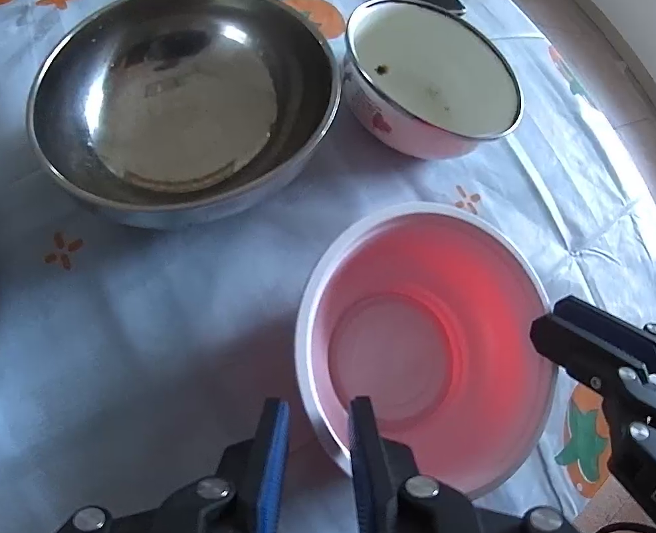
**Question:** depth from camera for pixel [578, 33]
Answer in meters.
**Answer:** 1.962 metres.

**Question:** does pixel [50, 319] sit closer to the lens than pixel [57, 143] does
**Answer:** No.

**Question:** How far is it from pixel [242, 413] over to pixel [57, 143]? Answer in meters.
**Answer:** 0.136 metres.

**Question:** What's the camera's distance to pixel [242, 413]? Answer in meters.
**Answer:** 0.163 metres.

